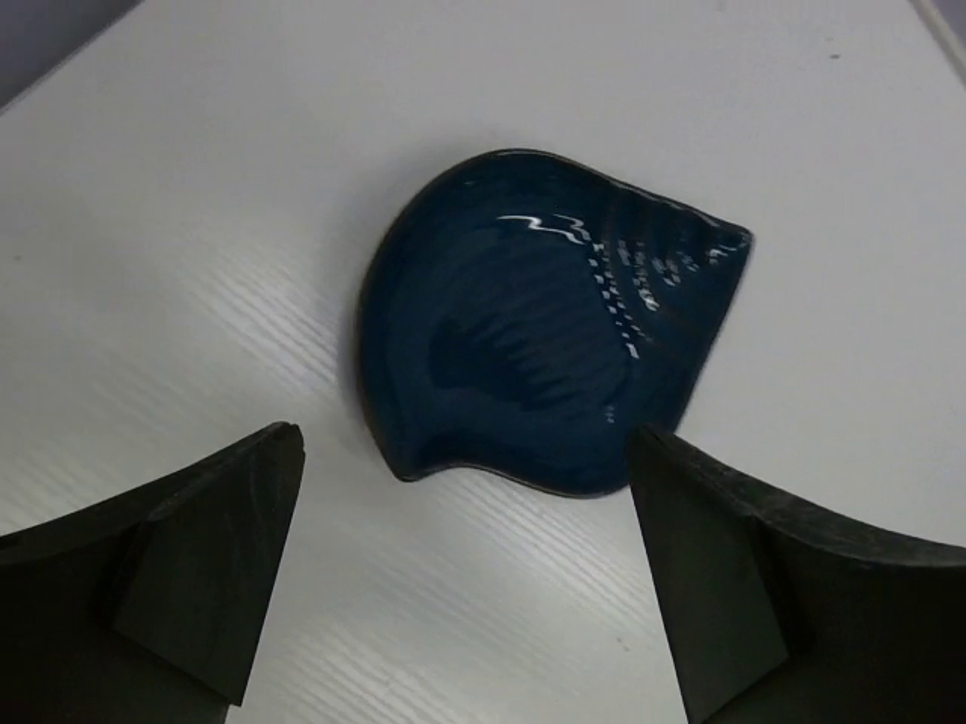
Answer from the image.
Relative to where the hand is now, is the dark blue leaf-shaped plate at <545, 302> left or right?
I'd say right.
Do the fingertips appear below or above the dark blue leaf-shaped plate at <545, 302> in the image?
In the image, the fingertips are below the dark blue leaf-shaped plate at <545, 302>.
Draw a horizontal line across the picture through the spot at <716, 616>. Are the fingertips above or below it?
The fingertips appear above the spot at <716, 616> in the picture.
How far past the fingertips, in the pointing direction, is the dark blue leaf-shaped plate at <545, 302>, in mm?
About 120 millimetres along the axis.
